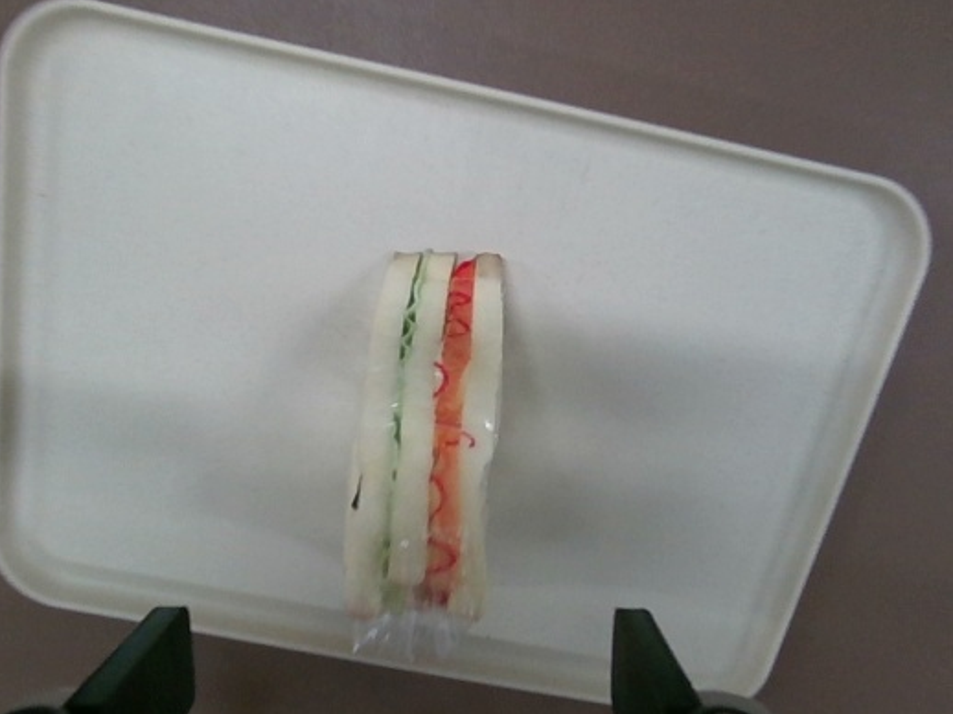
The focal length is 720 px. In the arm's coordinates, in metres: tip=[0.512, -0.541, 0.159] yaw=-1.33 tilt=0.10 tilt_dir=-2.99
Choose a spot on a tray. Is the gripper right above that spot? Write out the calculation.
Tray: pixel (208, 190)
Where the gripper would land: (426, 477)
Error right in the image ≈ -0.091 m
Error up in the image ≈ 0.096 m
Image right, in the arm's axes = (cos(yaw), sin(yaw)) = (cos(-1.33), sin(-1.33)) = (0.238, -0.971)
Image up, in the arm's axes = (-sin(yaw), cos(yaw)) = (0.971, 0.238)
Move = error right · image right + error up · image up = -0.091 · (0.238, -0.971) + 0.096 · (0.971, 0.238) = (0.072, 0.111) m
Goal = tip + move = (0.512, -0.541) + (0.072, 0.111) = (0.584, -0.430) m
Distance to move = √(0.072² + 0.111²) = 0.132 m
Lined up (within 0.02 m)? 0.132 ≥ 0.02, so no
